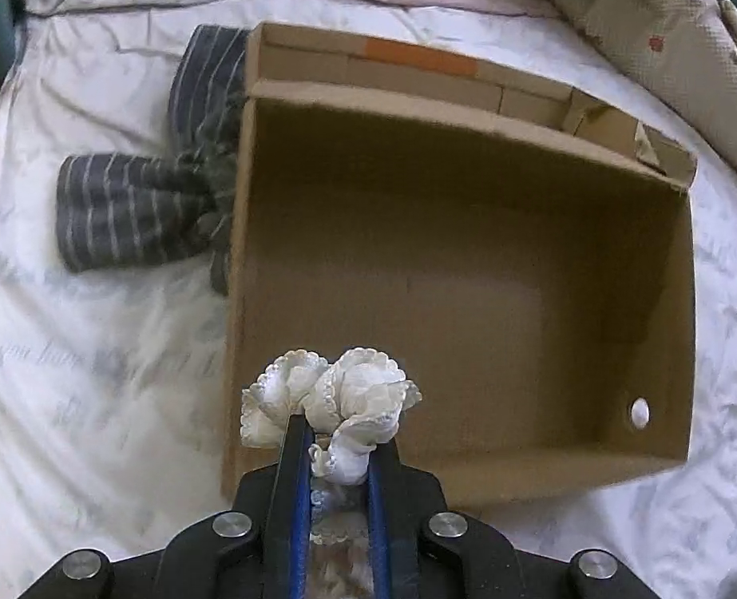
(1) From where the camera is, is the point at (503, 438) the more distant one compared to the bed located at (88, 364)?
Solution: yes
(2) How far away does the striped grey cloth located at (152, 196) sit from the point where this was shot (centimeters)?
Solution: 31.4 cm
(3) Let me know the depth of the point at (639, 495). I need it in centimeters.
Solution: 33.4 cm
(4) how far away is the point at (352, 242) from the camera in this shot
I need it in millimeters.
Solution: 320 mm
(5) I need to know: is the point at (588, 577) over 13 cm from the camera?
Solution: no
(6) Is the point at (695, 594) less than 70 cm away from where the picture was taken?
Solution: yes
